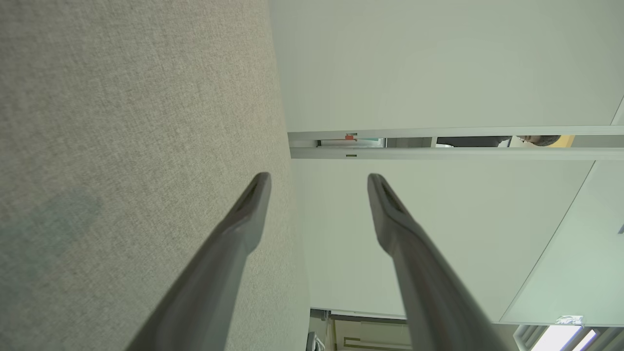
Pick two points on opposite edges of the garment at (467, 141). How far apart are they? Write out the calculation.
Physical span: about 19.2 cm
Opposite edges: (437, 141), (501, 141)
Apparent span = 501 - 437 = 64 px
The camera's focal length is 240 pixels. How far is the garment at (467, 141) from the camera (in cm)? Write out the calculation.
Distance from the camera = focal length * physical span / apparent span = 240 * 19.2 / 64 = 72.0 cm
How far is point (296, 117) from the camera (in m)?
0.755
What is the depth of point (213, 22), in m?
0.205
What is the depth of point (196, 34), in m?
0.183
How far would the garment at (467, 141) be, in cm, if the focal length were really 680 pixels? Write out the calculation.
Distance from the camera = focal length * physical span / apparent span = 680 * 19.2 / 64 = 204.0 cm
